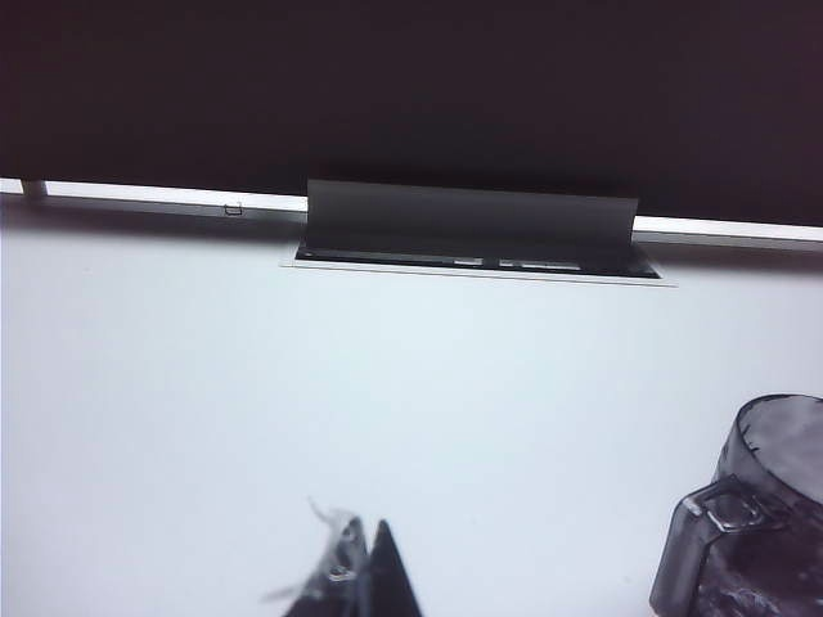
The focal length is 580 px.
<question>I need to line up with the cup @ (754,526). How far sideways?</question>
<answer>Right by 12.7 cm</answer>
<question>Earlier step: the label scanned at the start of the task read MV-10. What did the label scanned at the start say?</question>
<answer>The label scanned at the start read MV-10.</answer>
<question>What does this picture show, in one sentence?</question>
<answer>It shows a close view across a pale tabletop with a dark mug to one side, an open flap at the back and blurry gripper tips in front.</answer>
<question>Looking at this photo, what's the depth of the cup @ (754,526)?</question>
<answer>About 20.9 cm</answer>
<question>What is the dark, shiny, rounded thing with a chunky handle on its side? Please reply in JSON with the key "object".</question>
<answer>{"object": "mug"}</answer>
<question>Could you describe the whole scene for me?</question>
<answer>A pale, smooth surface fills most of the view, with a dark area across the top and a flap standing up over a slot at the far edge. A dark, glossy mug-like object with a handle sits at the lower right. Blurry dark pointed tips, probably the gripper's, poke in at the bottom.</answer>
